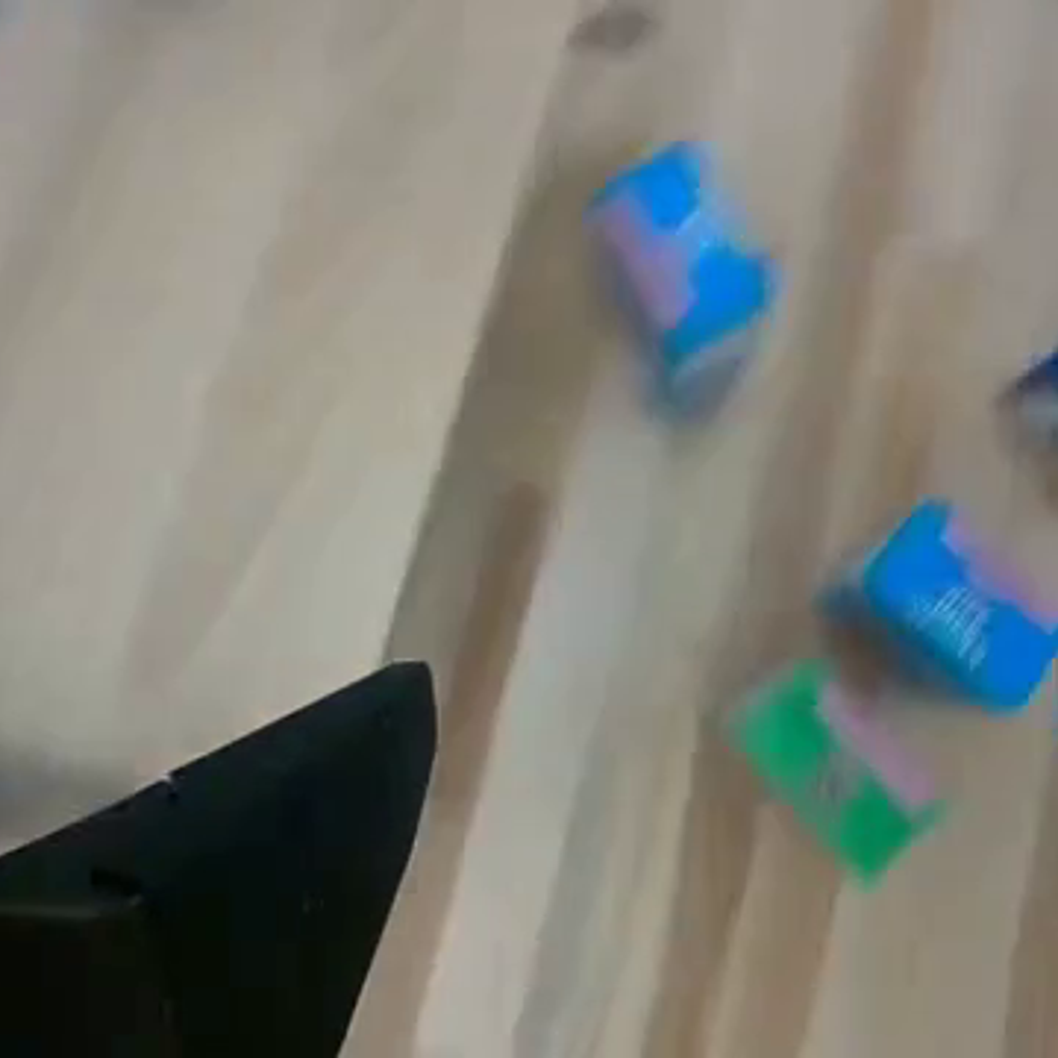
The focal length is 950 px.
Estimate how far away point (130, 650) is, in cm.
30.1
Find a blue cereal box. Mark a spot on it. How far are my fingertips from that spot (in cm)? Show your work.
Where the fingertips would meet: pixel (749, 703), depth ~ 11.0 cm
Blue cereal box: pixel (695, 274), depth ~ 35.5 cm
Forward = object depth - fingertip depth = 35.5 - 11.0 = 24.5 cm
Right of the fingertips ~ 0.3 cm
Down from the fingertips ~ -11.7 cm
Straight-line distance = sqrt(forward**2 + right**2 + down**2) = sqrt(24.5**2 + 0.3**2 + (-11.7)**2) = 27.2 cm
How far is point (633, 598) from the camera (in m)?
0.459
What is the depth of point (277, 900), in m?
0.074
